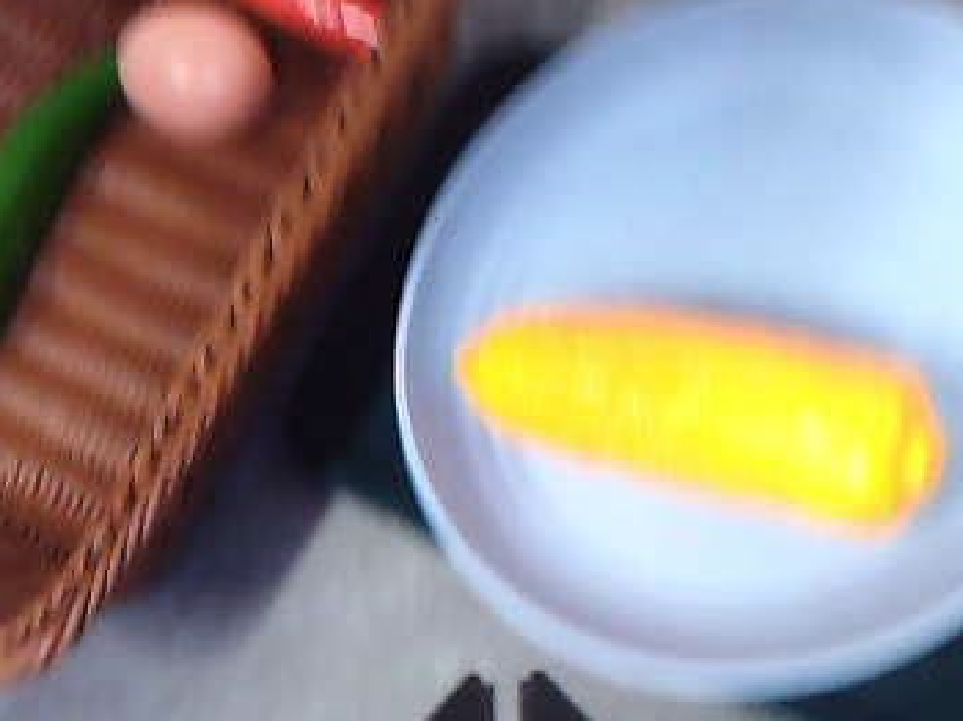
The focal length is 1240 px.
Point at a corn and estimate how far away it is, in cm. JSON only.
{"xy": [700, 405], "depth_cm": 31.3}
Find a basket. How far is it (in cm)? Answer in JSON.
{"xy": [149, 306], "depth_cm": 43.6}
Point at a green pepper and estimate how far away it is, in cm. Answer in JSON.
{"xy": [4, 213], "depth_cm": 44.1}
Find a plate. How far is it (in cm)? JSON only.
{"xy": [813, 114], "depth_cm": 36.9}
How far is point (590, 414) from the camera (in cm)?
33.2
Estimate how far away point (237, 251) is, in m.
0.43
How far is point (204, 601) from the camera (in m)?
0.40
